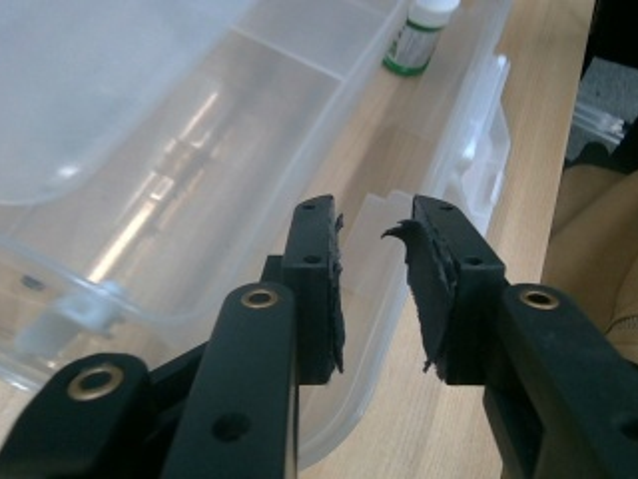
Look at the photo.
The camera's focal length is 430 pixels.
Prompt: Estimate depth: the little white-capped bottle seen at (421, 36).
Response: approximately 28.0 centimeters

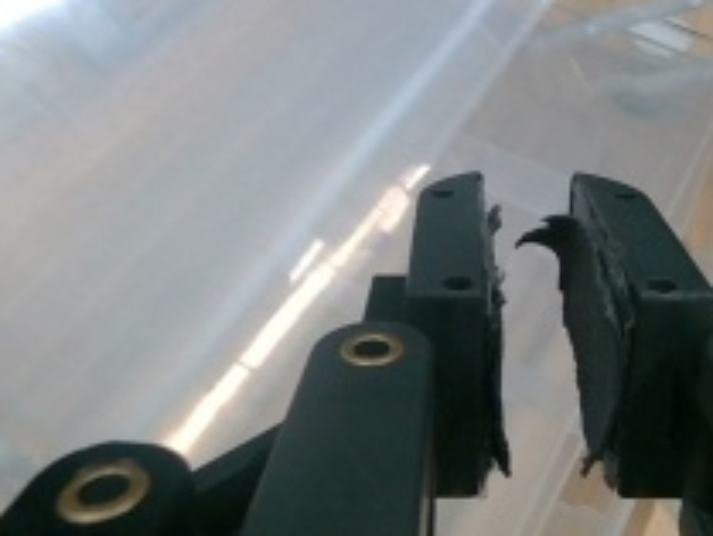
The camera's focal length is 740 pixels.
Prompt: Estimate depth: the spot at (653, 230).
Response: approximately 9.3 centimeters

